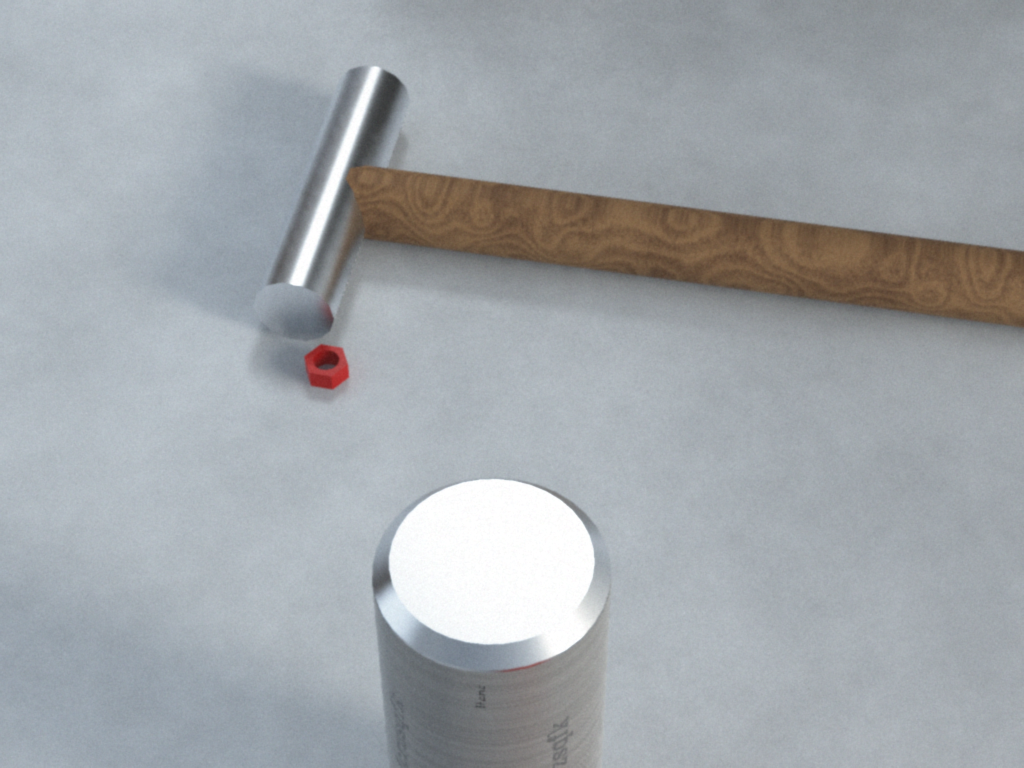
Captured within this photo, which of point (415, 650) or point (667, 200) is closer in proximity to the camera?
point (415, 650)

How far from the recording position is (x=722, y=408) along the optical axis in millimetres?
662

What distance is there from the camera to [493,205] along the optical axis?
0.690 m

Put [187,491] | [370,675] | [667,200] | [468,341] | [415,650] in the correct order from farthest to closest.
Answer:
[667,200] > [468,341] > [187,491] > [370,675] > [415,650]

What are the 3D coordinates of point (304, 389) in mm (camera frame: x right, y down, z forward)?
(-67, 2, 669)

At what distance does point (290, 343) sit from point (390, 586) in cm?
24.2

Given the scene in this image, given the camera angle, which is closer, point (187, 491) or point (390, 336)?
point (187, 491)

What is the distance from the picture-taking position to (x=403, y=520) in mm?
463

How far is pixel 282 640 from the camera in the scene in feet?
1.980

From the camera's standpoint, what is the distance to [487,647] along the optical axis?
17.35 inches

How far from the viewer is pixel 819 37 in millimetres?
787

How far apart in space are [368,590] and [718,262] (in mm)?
164

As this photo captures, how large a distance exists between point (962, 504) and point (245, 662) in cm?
22.3

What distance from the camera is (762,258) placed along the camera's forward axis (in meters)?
0.678

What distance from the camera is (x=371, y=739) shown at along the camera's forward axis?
581mm

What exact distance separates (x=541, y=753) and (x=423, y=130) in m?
0.335

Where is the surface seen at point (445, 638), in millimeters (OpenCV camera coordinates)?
(-14, 54, 442)

